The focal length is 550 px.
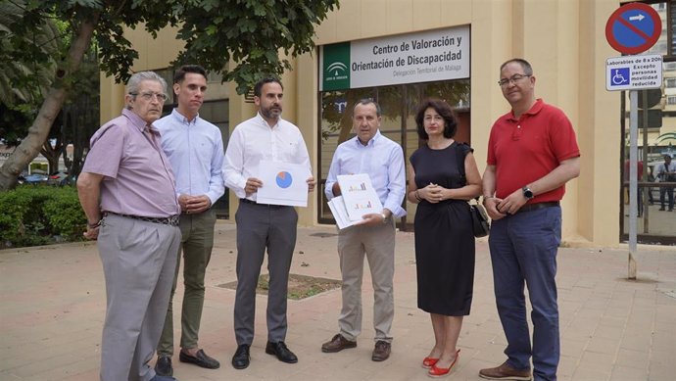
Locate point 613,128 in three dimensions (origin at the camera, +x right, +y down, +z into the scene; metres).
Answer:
(4.83, -1.08, 9.65)

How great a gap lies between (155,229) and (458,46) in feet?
29.5

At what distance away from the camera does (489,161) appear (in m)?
3.93

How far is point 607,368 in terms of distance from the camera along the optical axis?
3953mm

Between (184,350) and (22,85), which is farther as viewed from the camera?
(22,85)

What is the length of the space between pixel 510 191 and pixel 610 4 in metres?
7.74

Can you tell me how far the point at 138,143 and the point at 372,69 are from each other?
9.36 meters

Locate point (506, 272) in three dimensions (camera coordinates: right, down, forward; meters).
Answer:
(1.13, 0.55, 3.71)

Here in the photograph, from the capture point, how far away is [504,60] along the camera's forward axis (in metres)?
10.7

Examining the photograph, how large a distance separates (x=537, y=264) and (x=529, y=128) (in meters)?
0.87

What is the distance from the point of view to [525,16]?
10094 mm

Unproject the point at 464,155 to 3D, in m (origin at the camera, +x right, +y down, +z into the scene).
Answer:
(0.90, -0.25, 3.92)

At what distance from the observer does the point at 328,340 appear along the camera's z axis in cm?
465

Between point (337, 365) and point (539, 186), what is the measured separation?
1925mm

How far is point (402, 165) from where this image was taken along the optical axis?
14.5 ft

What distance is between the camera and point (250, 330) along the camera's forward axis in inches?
164

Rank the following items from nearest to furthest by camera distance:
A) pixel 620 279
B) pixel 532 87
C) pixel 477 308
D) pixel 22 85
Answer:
pixel 532 87 < pixel 477 308 < pixel 620 279 < pixel 22 85

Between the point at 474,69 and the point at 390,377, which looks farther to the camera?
the point at 474,69

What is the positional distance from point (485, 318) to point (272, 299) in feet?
7.27

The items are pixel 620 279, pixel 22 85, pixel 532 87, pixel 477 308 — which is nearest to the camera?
pixel 532 87

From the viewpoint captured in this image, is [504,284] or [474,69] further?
[474,69]

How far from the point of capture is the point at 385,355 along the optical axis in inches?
164

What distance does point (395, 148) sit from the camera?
444cm
